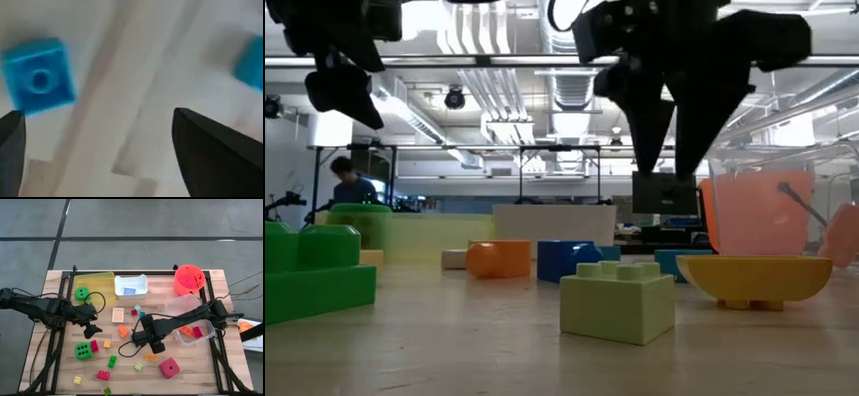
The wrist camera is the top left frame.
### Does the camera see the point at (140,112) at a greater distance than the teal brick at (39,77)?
Yes

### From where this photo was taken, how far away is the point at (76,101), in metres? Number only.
0.199

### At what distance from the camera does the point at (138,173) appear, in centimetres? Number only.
24.2

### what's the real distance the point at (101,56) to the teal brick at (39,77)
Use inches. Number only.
1.8

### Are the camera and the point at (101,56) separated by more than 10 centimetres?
Yes

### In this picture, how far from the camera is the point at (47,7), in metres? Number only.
0.168

